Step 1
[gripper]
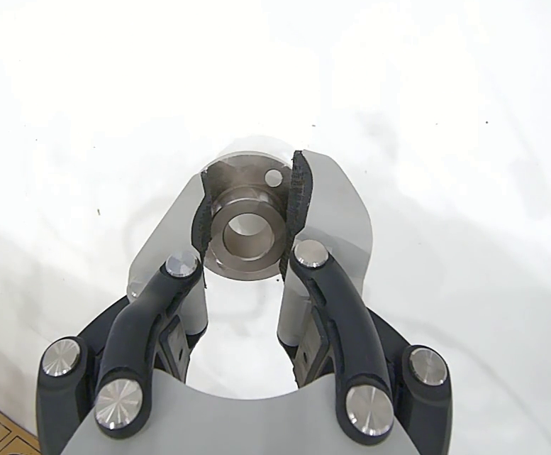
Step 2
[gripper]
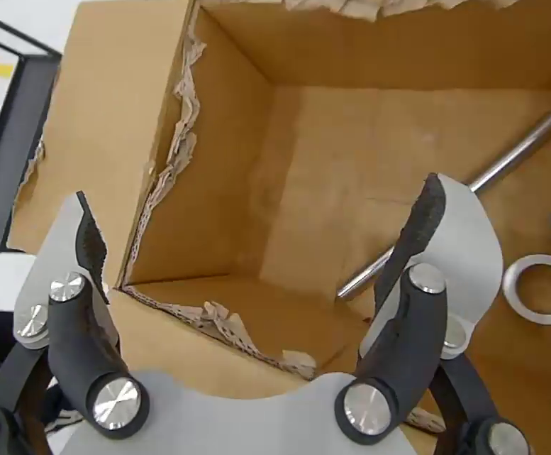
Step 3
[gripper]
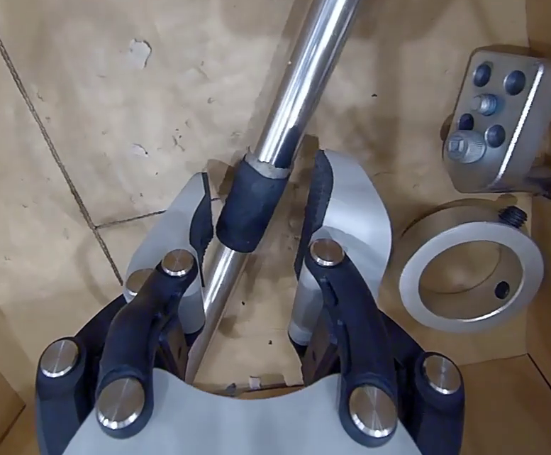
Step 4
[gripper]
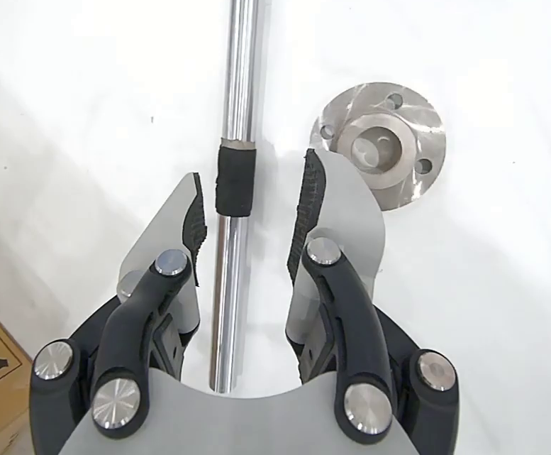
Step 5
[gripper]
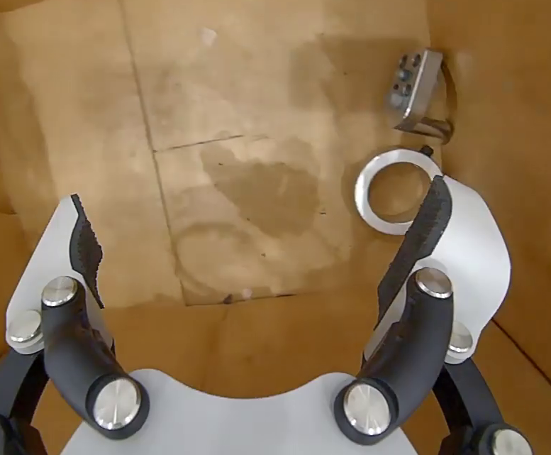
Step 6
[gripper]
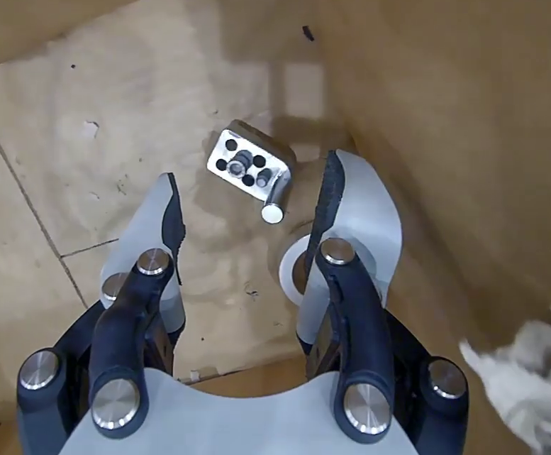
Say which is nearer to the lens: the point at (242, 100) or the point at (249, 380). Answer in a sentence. Pretty sure it's the point at (242, 100).
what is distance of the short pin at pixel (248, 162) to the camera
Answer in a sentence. I'd estimate 15.2 cm.
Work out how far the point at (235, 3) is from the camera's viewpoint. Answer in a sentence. That's 14.5 cm.
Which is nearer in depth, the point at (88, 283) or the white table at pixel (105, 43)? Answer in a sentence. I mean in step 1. The white table at pixel (105, 43) is closest.
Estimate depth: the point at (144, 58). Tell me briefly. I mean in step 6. 15.4 cm from the camera.
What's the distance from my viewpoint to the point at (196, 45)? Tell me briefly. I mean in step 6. Roughly 15.2 cm from the viewpoint.
